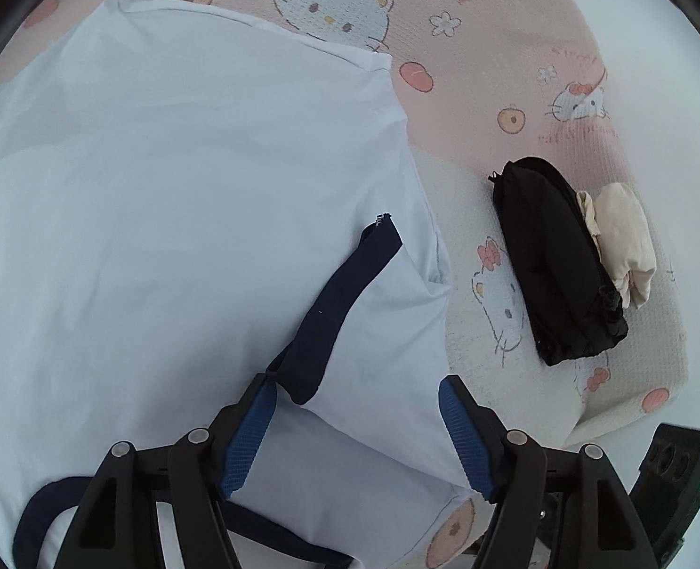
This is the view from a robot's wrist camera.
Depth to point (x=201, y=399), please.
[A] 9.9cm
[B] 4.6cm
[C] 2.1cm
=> A
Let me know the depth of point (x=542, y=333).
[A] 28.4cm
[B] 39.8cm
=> A
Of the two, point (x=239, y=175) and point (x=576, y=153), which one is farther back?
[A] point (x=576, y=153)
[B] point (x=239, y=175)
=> A
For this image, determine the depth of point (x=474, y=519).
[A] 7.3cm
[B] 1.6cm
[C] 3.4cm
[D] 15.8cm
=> D
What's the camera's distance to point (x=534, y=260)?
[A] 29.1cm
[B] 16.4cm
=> A
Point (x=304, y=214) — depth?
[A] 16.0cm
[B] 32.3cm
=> A
